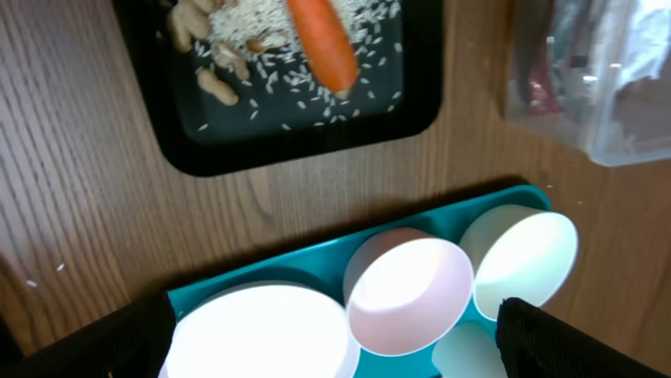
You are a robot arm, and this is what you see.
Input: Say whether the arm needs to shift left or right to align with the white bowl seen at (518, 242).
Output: right
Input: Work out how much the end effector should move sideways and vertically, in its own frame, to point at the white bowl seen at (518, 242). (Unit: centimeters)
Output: right 18.5; down 12.6
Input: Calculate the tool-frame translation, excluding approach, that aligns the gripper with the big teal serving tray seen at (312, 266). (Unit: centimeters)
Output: left 2.1; down 12.0
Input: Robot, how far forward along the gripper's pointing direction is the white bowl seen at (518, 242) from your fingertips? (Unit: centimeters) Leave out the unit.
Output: 21.6
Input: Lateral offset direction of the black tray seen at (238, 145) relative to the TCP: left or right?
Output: left
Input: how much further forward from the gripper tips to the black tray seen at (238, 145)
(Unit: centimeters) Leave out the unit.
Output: 16.1
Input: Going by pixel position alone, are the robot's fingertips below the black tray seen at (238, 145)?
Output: yes
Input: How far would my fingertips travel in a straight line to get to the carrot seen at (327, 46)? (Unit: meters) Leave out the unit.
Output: 0.167
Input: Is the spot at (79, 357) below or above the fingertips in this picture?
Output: below
